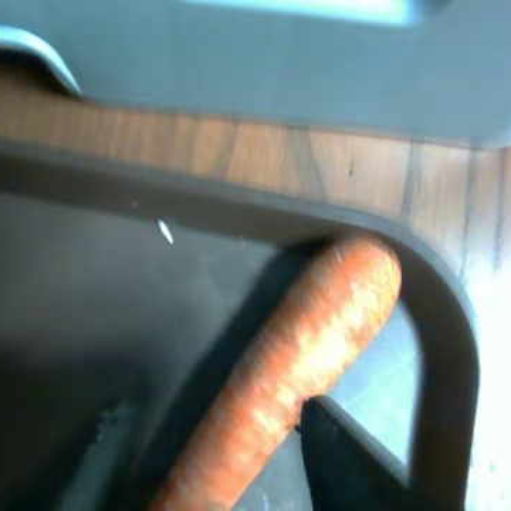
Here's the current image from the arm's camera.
On the image's horizontal axis, does the black tray at pixel x=159, y=304 fall left or right of the carrot at pixel x=330, y=317?
left
do the fingertips overshoot the black tray at pixel x=159, y=304 when the gripper goes 1.1 inches forward?
no
Would the gripper's fingertips pass the carrot at pixel x=330, y=317 on a forward move of 2 inches?
yes
